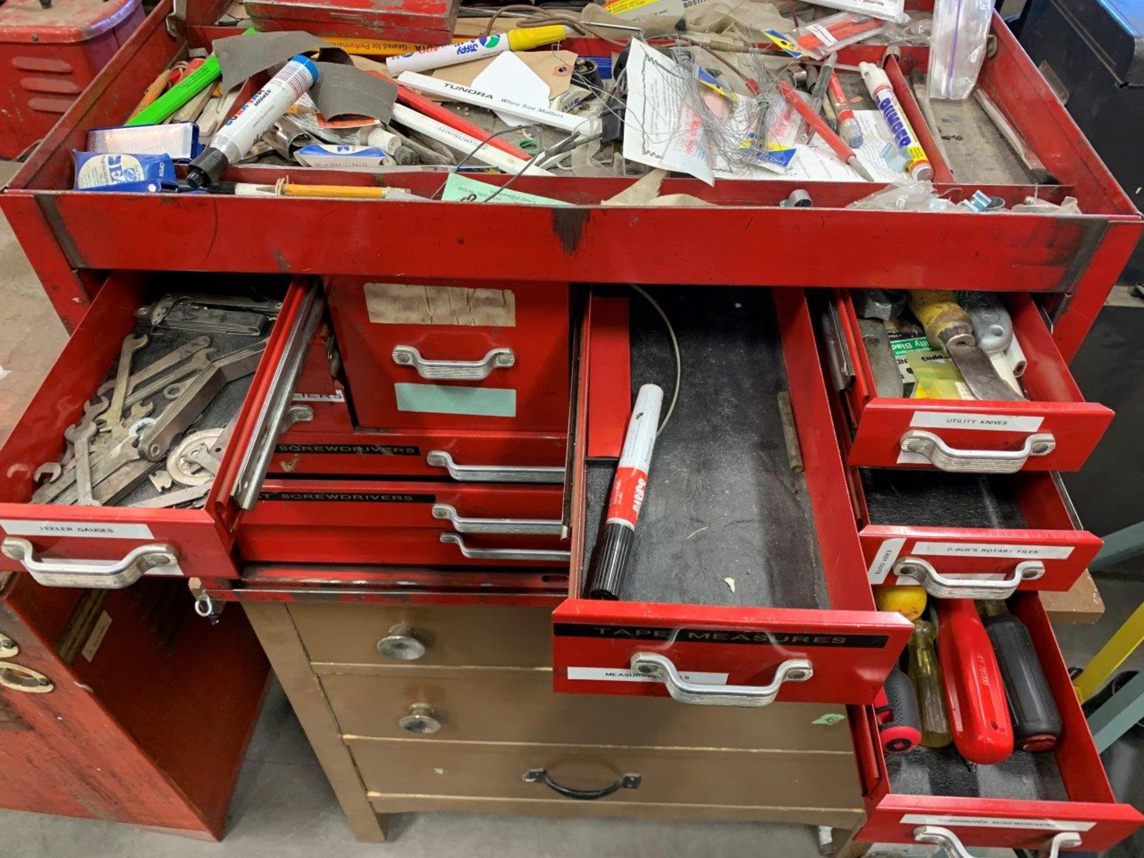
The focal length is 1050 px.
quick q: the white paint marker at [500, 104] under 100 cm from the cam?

yep

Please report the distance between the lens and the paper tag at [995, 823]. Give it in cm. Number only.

57.1

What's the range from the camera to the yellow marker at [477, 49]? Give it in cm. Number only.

70.2

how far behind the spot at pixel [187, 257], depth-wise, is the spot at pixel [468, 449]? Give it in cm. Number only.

15.8

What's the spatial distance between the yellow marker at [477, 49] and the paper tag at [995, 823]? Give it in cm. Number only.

56.8

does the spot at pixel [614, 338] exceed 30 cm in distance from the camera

yep

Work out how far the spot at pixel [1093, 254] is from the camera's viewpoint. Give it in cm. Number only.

56.7

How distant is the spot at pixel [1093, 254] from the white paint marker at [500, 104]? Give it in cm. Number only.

36.3

